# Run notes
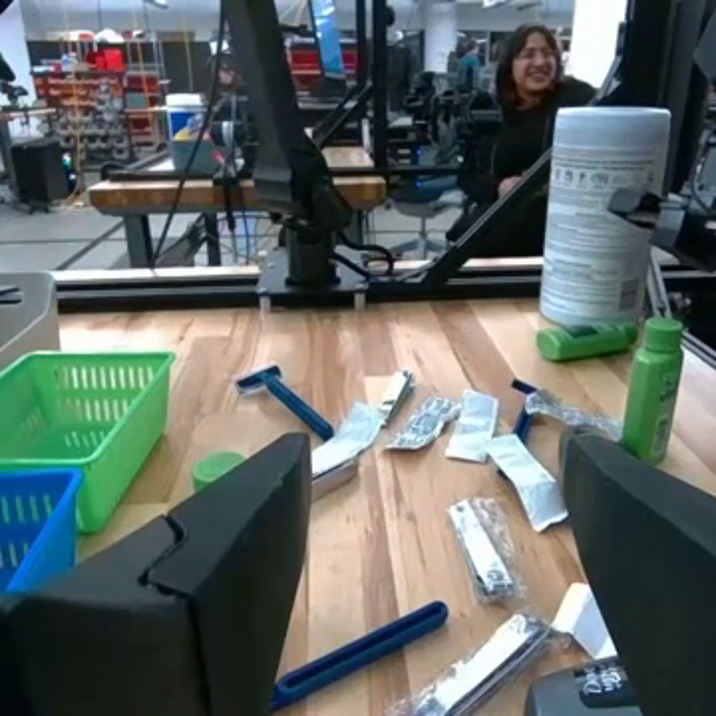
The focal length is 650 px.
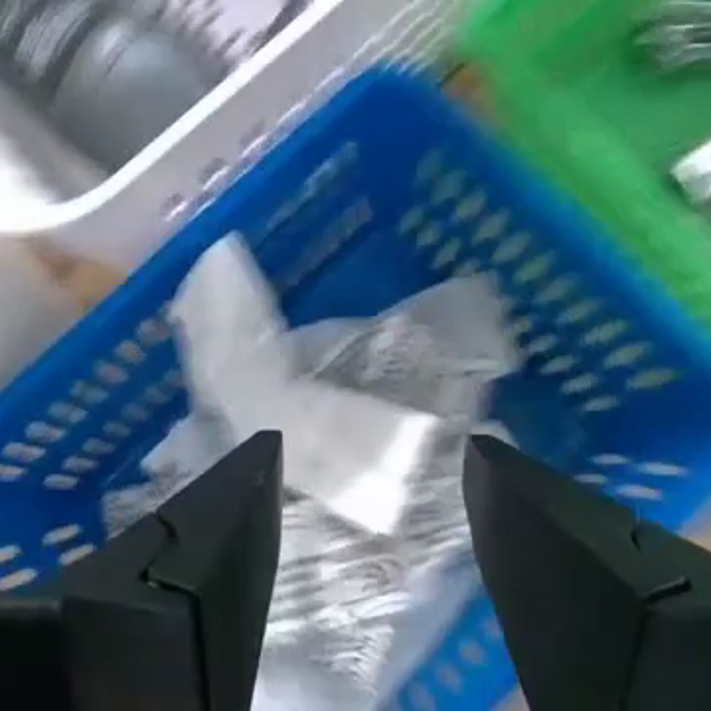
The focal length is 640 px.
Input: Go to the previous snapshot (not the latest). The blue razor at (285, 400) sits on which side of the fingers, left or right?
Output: left
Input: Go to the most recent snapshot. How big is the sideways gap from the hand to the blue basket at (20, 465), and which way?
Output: left: 8.3 centimetres
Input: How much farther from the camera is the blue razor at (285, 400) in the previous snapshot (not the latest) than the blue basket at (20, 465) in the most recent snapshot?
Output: 35.2 centimetres
